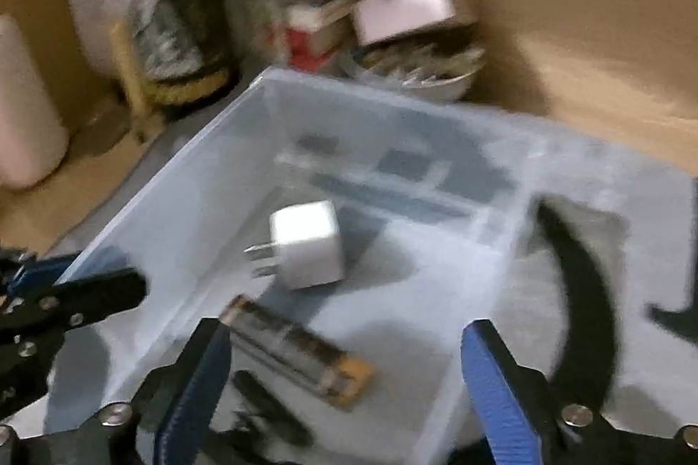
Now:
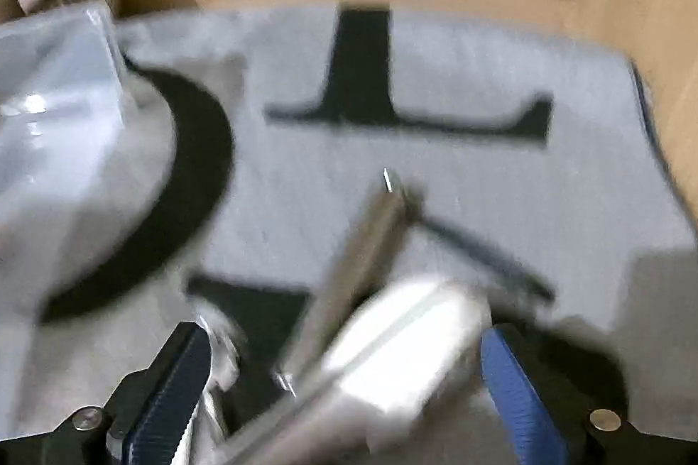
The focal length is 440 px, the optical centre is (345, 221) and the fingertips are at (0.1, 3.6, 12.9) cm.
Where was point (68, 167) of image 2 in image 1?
[438, 292]
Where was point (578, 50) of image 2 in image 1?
out of view
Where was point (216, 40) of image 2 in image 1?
[590, 180]
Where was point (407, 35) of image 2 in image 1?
out of view
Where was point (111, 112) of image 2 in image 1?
[496, 240]
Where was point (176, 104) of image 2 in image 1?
[563, 259]
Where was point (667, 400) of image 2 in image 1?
out of view
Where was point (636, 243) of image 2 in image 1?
out of view
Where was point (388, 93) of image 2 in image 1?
out of view
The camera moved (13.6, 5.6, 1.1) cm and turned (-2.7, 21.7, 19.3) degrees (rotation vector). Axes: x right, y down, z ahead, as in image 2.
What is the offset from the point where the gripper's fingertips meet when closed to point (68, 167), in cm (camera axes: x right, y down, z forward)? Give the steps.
In image 1: (438, 292)
Lens distortion: too large to triangulate
Estimated depth ≈ 22.4 cm
Right of the camera ≈ -16.6 cm
Down from the camera ≈ -3.3 cm
Offset = (right, down, depth) - fingertips = (-16.6, -3.3, 22.4) - (0.1, 3.6, 12.9) = (-16.7, -6.9, 9.5) cm
Between the fingers? no
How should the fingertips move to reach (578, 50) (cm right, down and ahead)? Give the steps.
In image 1: out of view, so can't triangulate
Estimated depth ≈ 26.3 cm
Right of the camera ≈ 16.5 cm
Down from the camera ≈ -12.2 cm
Offset = (right, down, depth) - fingertips = (16.5, -12.2, 26.3) - (0.1, 3.6, 12.9) = (16.4, -15.8, 13.4) cm
Between the fingers? no
